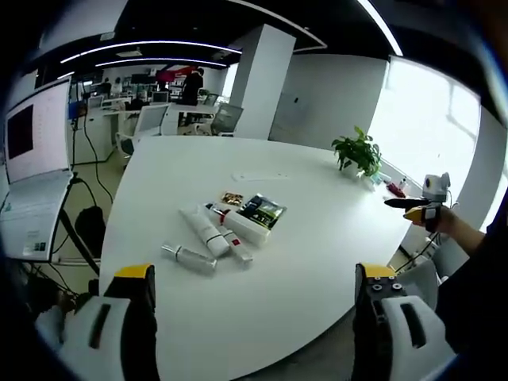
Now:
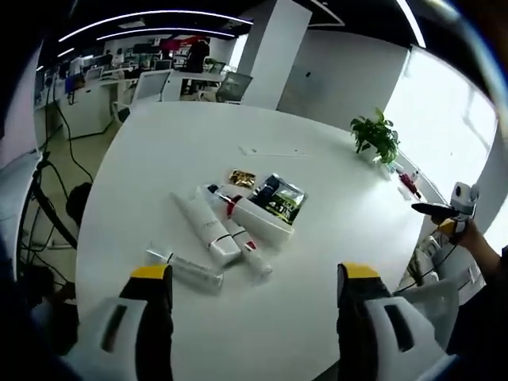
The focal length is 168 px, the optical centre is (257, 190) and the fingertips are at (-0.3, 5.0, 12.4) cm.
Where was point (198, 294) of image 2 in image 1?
[198, 275]
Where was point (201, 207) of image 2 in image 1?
[200, 218]
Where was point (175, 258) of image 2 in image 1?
[182, 250]
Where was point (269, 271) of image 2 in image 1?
[250, 259]
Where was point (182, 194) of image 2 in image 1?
[187, 210]
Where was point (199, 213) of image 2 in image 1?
[199, 221]
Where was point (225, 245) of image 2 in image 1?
[218, 242]
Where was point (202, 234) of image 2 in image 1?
[201, 235]
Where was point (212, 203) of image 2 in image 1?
[208, 215]
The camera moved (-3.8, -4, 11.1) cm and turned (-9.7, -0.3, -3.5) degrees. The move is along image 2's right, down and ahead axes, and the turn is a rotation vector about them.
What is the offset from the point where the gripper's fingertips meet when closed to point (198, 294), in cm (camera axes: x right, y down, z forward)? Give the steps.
Match in image 1: (198, 275)
Lens distortion: too large to triangulate
Depth ≈ 20.0 cm
Right of the camera ≈ -8.5 cm
Down from the camera ≈ 15.1 cm
Offset = (right, down, depth) - fingertips = (-8.5, 15.1, 20.0) - (-0.3, 5.0, 12.4) = (-8.2, 10.1, 7.6) cm
Between the fingers? no
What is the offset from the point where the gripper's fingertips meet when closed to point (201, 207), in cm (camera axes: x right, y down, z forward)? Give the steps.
Match in image 1: (200, 218)
Lens distortion: small
With the camera's turn undone = (200, 218) rotated by (9.7, 0.3, 3.5) degrees = (201, 186)
Parallax in y = 186 - 207 = -21 px
Pixels from centre = 186 - 190 = -4 px
Depth = (focal length · move down - pixels from centre · move ahead) / parallax = (168 · (-4) - (-4) · 11.1) / (-21) = (-672 - (-44.4)) / (-21) = -627.6 / (-21) = 29.9 cm
Right of the camera ≈ -10.4 cm
Down from the camera ≈ 3.2 cm
Offset = (right, down, depth) - fingertips = (-10.4, 3.2, 29.9) - (-0.3, 5.0, 12.4) = (-10.1, -1.8, 17.5) cm
Between the fingers? no
